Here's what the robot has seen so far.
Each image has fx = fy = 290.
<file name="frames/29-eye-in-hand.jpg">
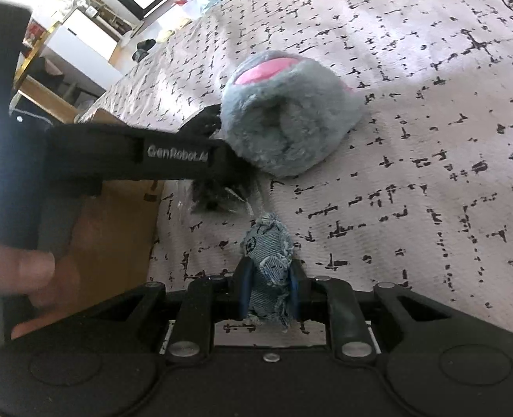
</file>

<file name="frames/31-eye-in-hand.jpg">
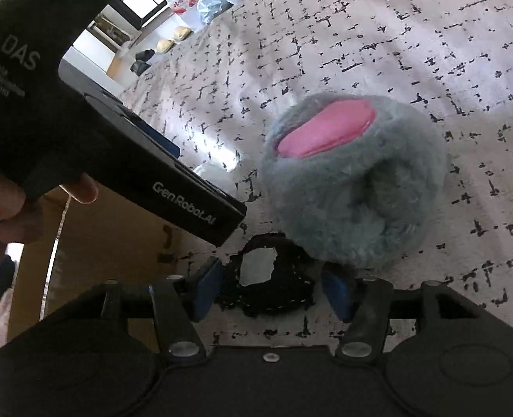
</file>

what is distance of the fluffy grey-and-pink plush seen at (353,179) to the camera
0.105 m
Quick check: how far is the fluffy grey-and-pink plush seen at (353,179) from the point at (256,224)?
0.106 m
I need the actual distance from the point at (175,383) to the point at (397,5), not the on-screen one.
0.314 m
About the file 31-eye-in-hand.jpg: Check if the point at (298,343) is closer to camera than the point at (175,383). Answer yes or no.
No
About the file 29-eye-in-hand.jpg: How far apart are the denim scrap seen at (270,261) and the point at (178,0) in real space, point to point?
2.657 m
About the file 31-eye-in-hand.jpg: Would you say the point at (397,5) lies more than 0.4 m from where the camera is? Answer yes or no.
No
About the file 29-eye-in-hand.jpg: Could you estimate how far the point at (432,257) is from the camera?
0.136 m
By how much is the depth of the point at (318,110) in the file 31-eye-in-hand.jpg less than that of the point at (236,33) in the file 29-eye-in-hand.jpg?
0.236 m
